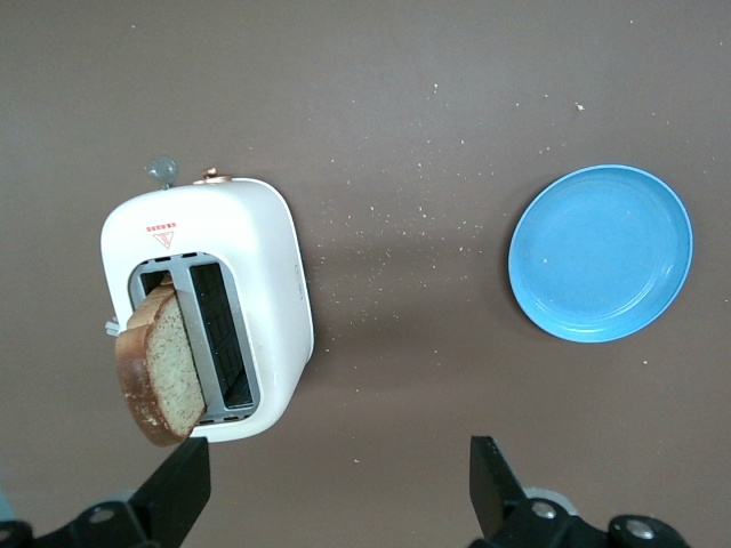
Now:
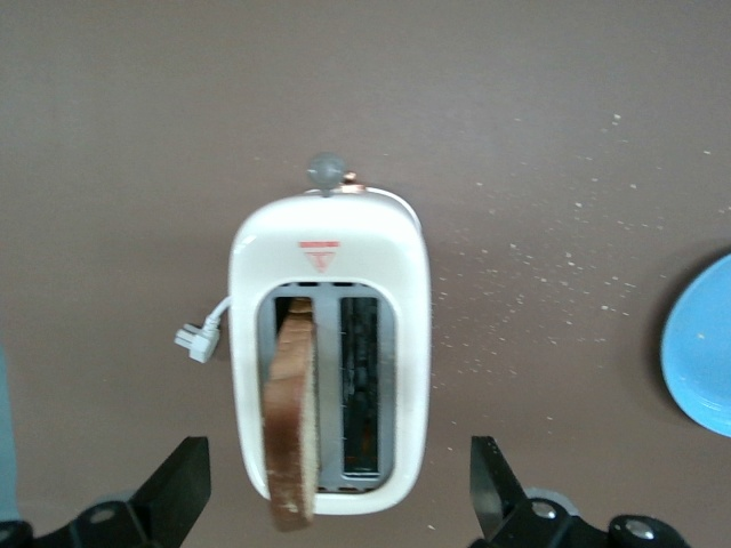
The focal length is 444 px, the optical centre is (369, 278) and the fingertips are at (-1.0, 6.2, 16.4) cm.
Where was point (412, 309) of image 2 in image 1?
[244, 266]
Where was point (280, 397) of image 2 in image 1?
[128, 340]
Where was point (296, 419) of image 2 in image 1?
[143, 354]
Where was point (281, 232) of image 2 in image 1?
[131, 221]
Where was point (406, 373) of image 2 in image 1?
[251, 317]
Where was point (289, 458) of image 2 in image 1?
[139, 382]
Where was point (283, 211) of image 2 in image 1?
[132, 205]
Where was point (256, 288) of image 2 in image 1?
[123, 269]
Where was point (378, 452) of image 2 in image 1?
[249, 386]
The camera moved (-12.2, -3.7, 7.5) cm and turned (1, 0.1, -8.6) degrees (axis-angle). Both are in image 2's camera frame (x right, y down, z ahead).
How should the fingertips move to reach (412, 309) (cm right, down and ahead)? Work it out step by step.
Match in image 1: (244, 266)
Lens distortion: small
Without the rotation = (244, 266) rotated by (-1, -0.1, 8.6) degrees = (246, 255)
Shift in x = 246 − 412 = -166 px
Pixels from centre = 246 − 369 = -123 px
Depth = (focal length × move right − pixels from centre × move ahead) / shift = (444 × (-12.2) − (-123) × 7.5) / (-166) = (-5416.8 − (-922.5)) / (-166) = -4494.3 / (-166) = 27.1 cm
Right of the camera = (x − centre x) × depth / focal length = (412 − 369) × 27.1 / 444 = 2.6 cm
Down from the camera = (y − centre y) × depth / focal length = (309 − 278) × 27.1 / 444 = 1.9 cm
From the fingertips = (right, down, depth) − fingertips = (2.6, 1.9, 27.1) − (-1.0, 6.2, 16.4) = (3.6, -4.3, 10.7) cm
Would the fingertips close on that exact spot? no
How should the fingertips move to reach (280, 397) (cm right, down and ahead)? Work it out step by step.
Match in image 1: (128, 340)
Lens distortion: small
Without the rotation = (128, 340) rotated by (-1, -0.1, 8.6) degrees = (119, 311)
Shift in x = 119 − 280 = -161 px
Pixels from centre = 119 − 369 = -250 px
Depth = (focal length × move right − pixels from centre × move ahead) / shift = (444 × (-12.2) − (-250) × 7.5) / (-161) = (-5416.8 − (-1875)) / (-161) = -3541.8 / (-161) = 22.0 cm
Right of the camera = (x − centre x) × depth / focal length = (280 − 369) × 22.0 / 444 = -4.4 cm
Down from the camera = (y − centre y) × depth / focal length = (397 − 278) × 22.0 / 444 = 5.9 cm
From the fingertips = (right, down, depth) − fingertips = (-4.4, 5.9, 22.0) − (-1.0, 6.2, 16.4) = (-3.4, -0.3, 5.6) cm
Would the fingertips close on that exact spot? no
